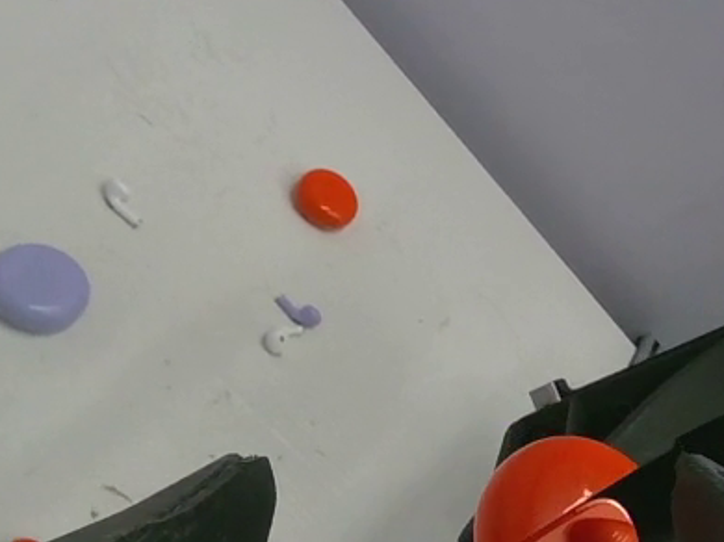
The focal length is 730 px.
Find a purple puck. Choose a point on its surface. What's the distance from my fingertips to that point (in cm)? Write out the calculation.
Where the fingertips would meet: pixel (467, 468), depth ≈ 14.9 cm
Purple puck: pixel (34, 288), depth ≈ 38.2 cm
Forward = object depth − fingertip depth = 38.2 − 14.9 = 23.3 cm
Right of the fingertips ≈ -22.9 cm
Down from the fingertips ≈ -6.7 cm
Distance = √(forward² + right² + down²) = √(23.3² + (-22.9)² + (-6.7)²) = 33.3 cm
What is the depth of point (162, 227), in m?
0.468
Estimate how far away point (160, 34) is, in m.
0.534
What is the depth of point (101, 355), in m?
0.408
